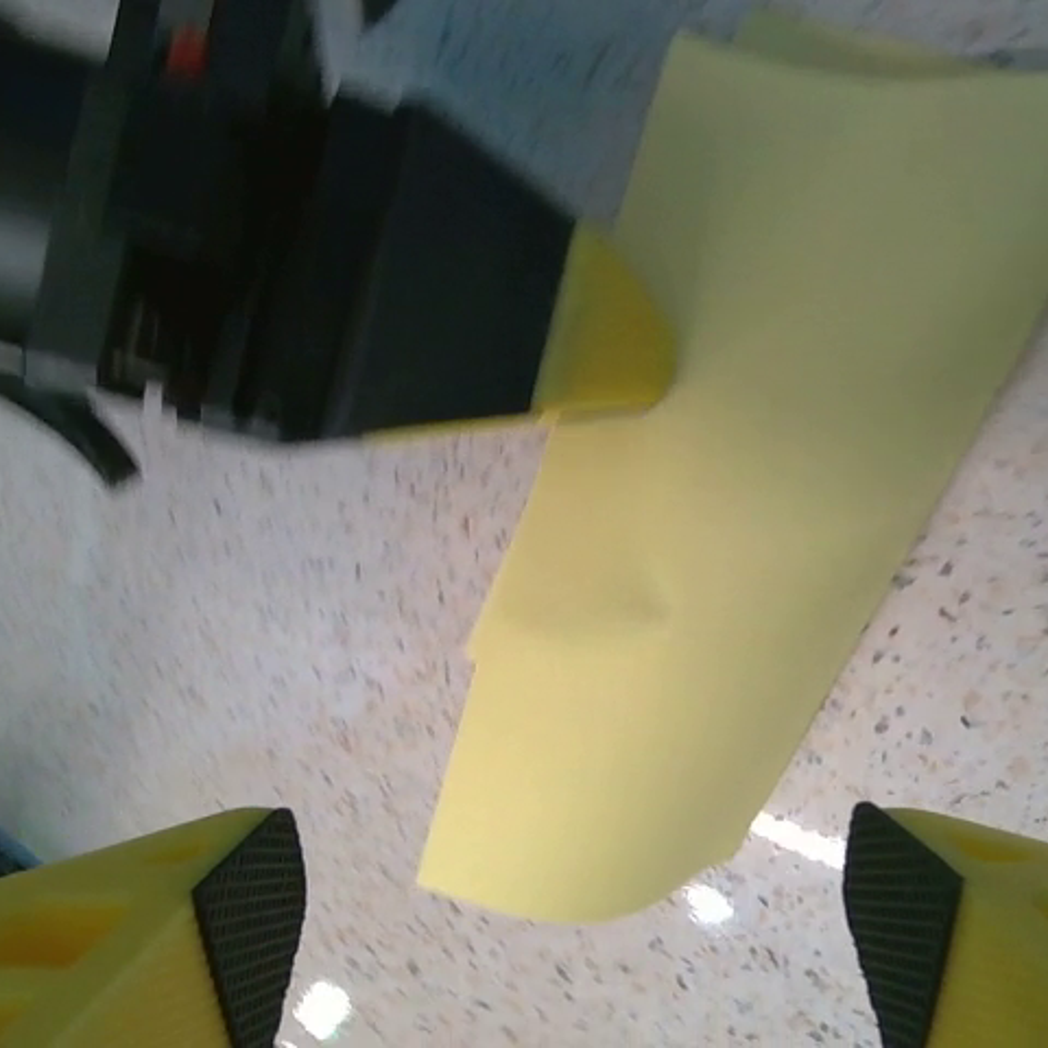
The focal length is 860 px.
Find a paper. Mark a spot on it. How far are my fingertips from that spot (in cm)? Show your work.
Where the fingertips would meet: at (574, 850), depth ~ 9.3 cm
Paper: at (852, 241), depth ~ 19.2 cm
Ahead = object depth - fingertip depth = 19.2 - 9.3 = 9.9 cm
Right of the fingertips ~ 6.4 cm
Down from the fingertips ~ -10.0 cm
Distance = sqrt(ahead**2 + right**2 + down**2) = sqrt(9.9**2 + 6.4**2 + (-10.0)**2) = 15.5 cm
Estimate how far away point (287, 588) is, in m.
0.30
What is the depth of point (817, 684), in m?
0.20
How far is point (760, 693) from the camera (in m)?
0.21
